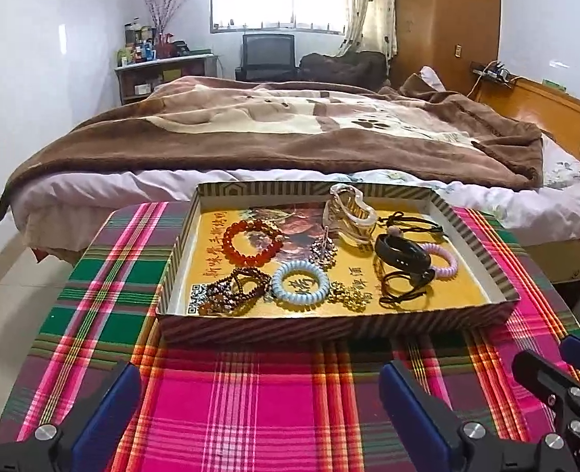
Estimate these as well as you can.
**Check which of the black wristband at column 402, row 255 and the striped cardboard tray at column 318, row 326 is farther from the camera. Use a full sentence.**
Checking the black wristband at column 402, row 255 against the striped cardboard tray at column 318, row 326, the farther from the camera turns out to be the black wristband.

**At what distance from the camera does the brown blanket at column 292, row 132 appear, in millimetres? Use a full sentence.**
In this image, the depth of the brown blanket at column 292, row 132 is roughly 890 mm.

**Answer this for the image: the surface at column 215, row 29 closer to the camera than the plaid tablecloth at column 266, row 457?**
no

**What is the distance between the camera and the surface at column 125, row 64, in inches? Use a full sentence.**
The z-distance from the camera to the surface at column 125, row 64 is 79.1 in.

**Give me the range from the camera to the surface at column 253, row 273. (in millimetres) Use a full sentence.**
The range from the camera to the surface at column 253, row 273 is 296 mm.

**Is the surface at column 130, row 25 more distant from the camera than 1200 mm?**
yes

